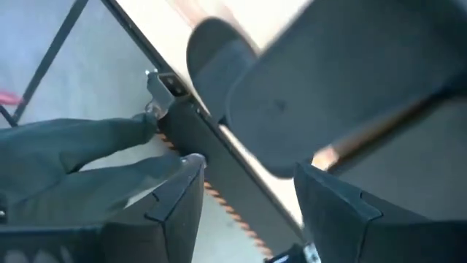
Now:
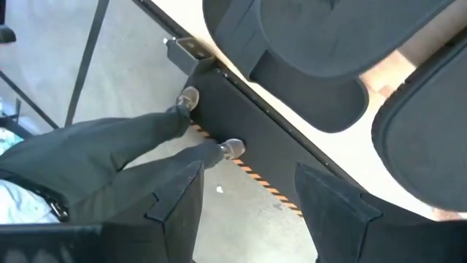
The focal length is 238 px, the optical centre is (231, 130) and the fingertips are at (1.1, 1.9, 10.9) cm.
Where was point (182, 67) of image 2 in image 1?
[158, 100]
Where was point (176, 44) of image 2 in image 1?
[157, 78]
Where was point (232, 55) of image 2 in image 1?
[206, 100]
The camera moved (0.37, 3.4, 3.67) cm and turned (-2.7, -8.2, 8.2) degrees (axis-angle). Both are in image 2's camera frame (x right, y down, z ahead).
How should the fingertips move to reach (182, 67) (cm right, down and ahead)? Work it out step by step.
Same point in image 1: (158, 100)
Lens distortion: small
Without the rotation = (158, 100) rotated by (2.7, 8.2, -8.2) degrees = (189, 98)
Shift in y = 98 - 67 = 31 px
Pixels from centre = 98 - 130 = -32 px
Depth = (focal length · move down - pixels from centre · move ahead) / shift = (238 · 3.4 - (-32) · 3.67) / 31 = (809.2 - (-117.44)) / 31 = 926.64 / 31 = 29.9 cm
Right of the camera = (x - centre x) · depth / focal length = (182 - 231) · 29.9 / 238 = -6.2 cm
Down from the camera = (y - centre y) · depth / focal length = (67 - 130) · 29.9 / 238 = -7.9 cm
From the fingertips = (right, down, depth) - fingertips = (-6.2, -7.9, 29.9) - (1.1, 1.9, 10.9) = (-7.3, -9.8, 19.0) cm
Would the fingertips close on that exact spot? no
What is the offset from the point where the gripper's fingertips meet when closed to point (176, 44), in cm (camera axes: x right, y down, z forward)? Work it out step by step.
Same point in image 1: (157, 78)
Lens distortion: small
Without the rotation = (157, 78) rotated by (2.7, 8.2, -8.2) degrees = (185, 77)
Shift in y = 77 - 44 = 33 px
Pixels from centre = 77 - 130 = -53 px
Depth = (focal length · move down - pixels from centre · move ahead) / shift = (238 · 3.4 - (-53) · 3.67) / 33 = (809.2 - (-194.51)) / 33 = 1003.71 / 33 = 30.4 cm
Right of the camera = (x - centre x) · depth / focal length = (176 - 231) · 30.4 / 238 = -7.0 cm
Down from the camera = (y - centre y) · depth / focal length = (44 - 130) · 30.4 / 238 = -11.0 cm
From the fingertips = (right, down, depth) - fingertips = (-7.0, -11.0, 30.4) - (1.1, 1.9, 10.9) = (-8.1, -12.9, 19.5) cm
Would the fingertips close on that exact spot? no
